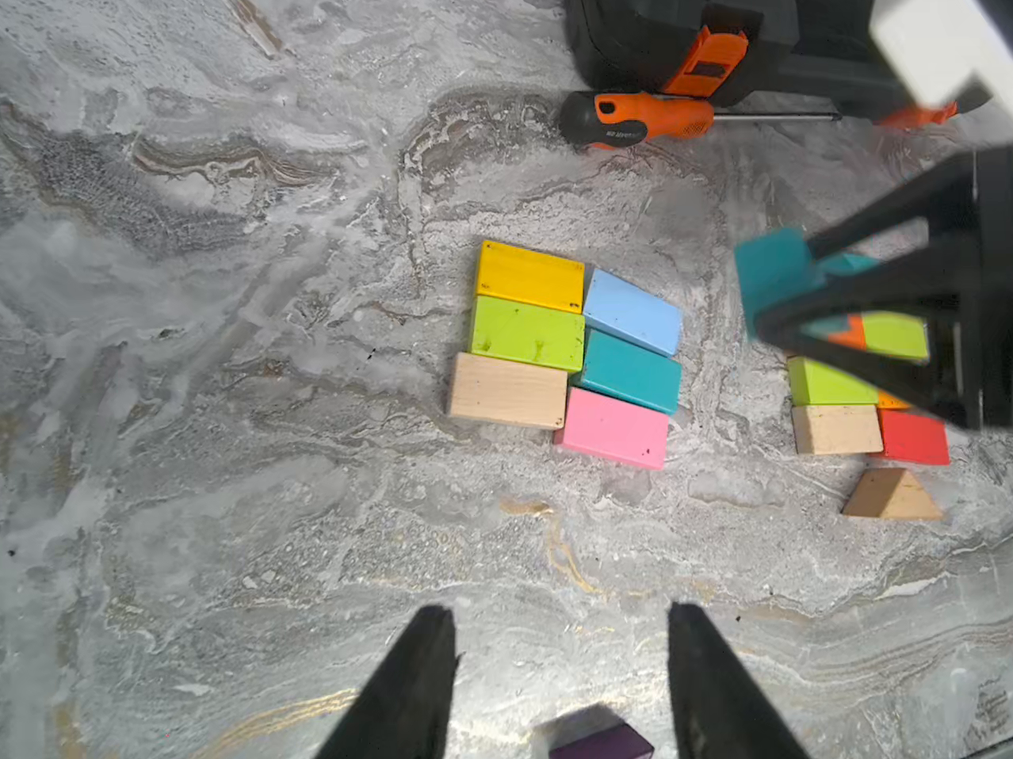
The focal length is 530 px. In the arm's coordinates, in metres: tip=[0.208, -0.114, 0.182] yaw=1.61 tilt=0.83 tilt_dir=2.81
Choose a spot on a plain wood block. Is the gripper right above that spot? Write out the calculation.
Plain wood block: pixel (508, 392)
Going straight down, the gripper lands at: (427, 556)
Offset right in the picture ≈ 0.034 m
Offset up in the picture ≈ 0.073 m
Picture right, in the arm's axes = (cos(yaw), sin(yaw)) = (cos(1.61), sin(1.61)) = (-0.039, 0.999)
Picture up, in the arm's axes = (-sin(yaw), cos(yaw)) = (-0.999, -0.039)
Move = offset right × picture right + offset up × picture up = 0.034 × (-0.039, 0.999) + 0.073 × (-0.999, -0.039) = (-0.074, 0.031) m
Goal = tip + move = (0.208, -0.114) + (-0.074, 0.031) = (0.134, -0.083) m
Length of the move = √((-0.074)² + 0.031²) = 0.080 m
Lined up (within 0.02 m)? 0.080 ≥ 0.02, so no
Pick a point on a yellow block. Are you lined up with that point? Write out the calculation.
Yellow block: pixel (529, 276)
Going straight down, the gripper lands at: (427, 556)
Offset right in the picture ≈ 0.043 m
Offset up in the picture ≈ 0.132 m
Picture right, in the arm's axes = (cos(yaw), sin(yaw)) = (cos(1.61), sin(1.61)) = (-0.039, 0.999)
Picture up, in the arm's axes = (-sin(yaw), cos(yaw)) = (-0.999, -0.039)
Move = offset right × picture right + offset up × picture up = 0.043 × (-0.039, 0.999) + 0.132 × (-0.999, -0.039) = (-0.134, 0.038) m
Goal = tip + move = (0.208, -0.114) + (-0.134, 0.038) = (0.074, -0.076) m
Length of the move = √((-0.134)² + 0.038²) = 0.139 m
Lined up (within 0.02 m)? 0.139 ≥ 0.02, so no
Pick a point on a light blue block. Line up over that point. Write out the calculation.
Light blue block: pixel (625, 313)
Going straight down, the gripper lands at: (427, 556)
Offset right in the picture ≈ 0.100 m
Offset up in the picture ≈ 0.119 m
Picture right, in the arm's axes = (cos(yaw), sin(yaw)) = (cos(1.61), sin(1.61)) = (-0.039, 0.999)
Picture up, in the arm's axes = (-sin(yaw), cos(yaw)) = (-0.999, -0.039)
Move = offset right × picture right + offset up × picture up = 0.100 × (-0.039, 0.999) + 0.119 × (-0.999, -0.039) = (-0.123, 0.095) m
Goal = tip + move = (0.208, -0.114) + (-0.123, 0.095) = (0.085, -0.019) m
Length of the move = √((-0.123)² + 0.095²) = 0.155 m
Lined up before the move (within 0.02 m)? 0.155 ≥ 0.02, so no
